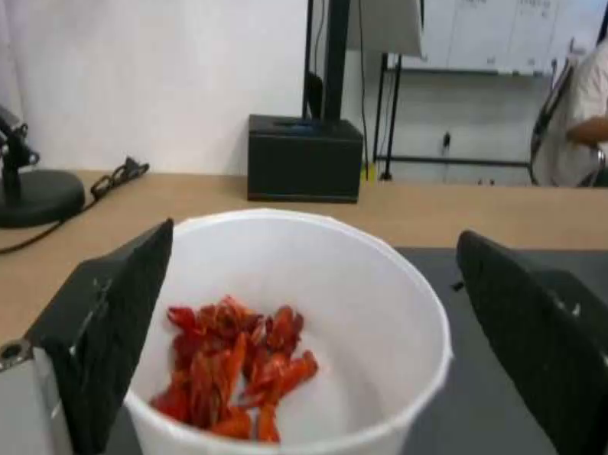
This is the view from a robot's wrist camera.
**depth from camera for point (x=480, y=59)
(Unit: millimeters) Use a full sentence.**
The z-distance from the camera to point (x=480, y=59) is 2806 millimeters.

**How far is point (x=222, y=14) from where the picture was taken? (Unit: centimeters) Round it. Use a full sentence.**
Along the camera's viewing axis, point (x=222, y=14) is 70 centimeters out.

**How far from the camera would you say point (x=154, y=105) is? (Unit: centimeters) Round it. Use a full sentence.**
The z-distance from the camera to point (x=154, y=105) is 73 centimeters.

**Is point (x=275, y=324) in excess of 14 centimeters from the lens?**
Yes.

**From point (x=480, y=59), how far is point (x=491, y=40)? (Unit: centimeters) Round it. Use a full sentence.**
The 3D distance between point (x=480, y=59) and point (x=491, y=40) comes to 12 centimeters.

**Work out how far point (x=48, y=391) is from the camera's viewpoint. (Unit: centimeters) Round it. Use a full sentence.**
Point (x=48, y=391) sits 7 centimeters from the camera.

